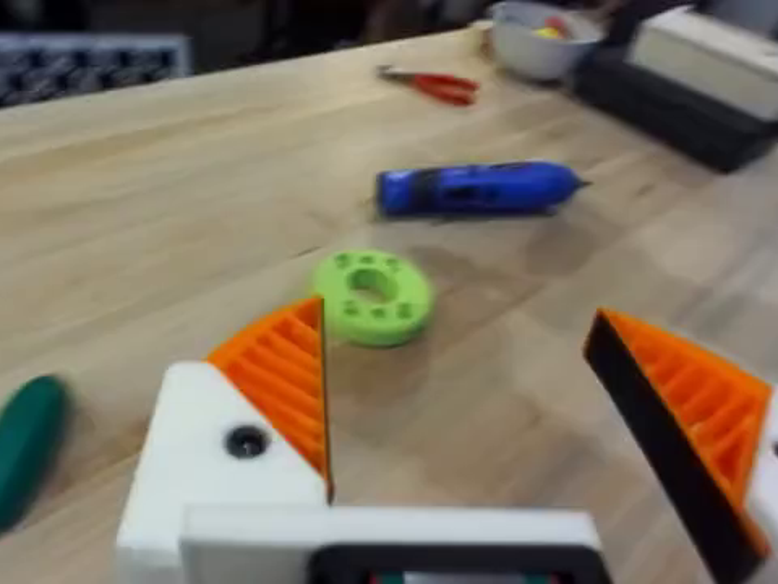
- What is the distance between the camera and the dark green vegetable at column 18, row 451? (Unit: metres)
- 0.296 m
- What is the distance between the camera and the blue screwdriver at column 474, row 185? (Unit: metres)
- 0.527 m
- What is the distance between the camera and the white bowl at column 543, row 39? (Unit: metres)
- 0.765 m
- Based on this photo, what's the distance between the blue screwdriver at column 474, row 185 and the white bowl at column 543, row 39? (Unit: metres)
- 0.368 m
- Quick one: is the blue screwdriver at column 474, row 185 under 0.02 m wide? (yes/no)
- No
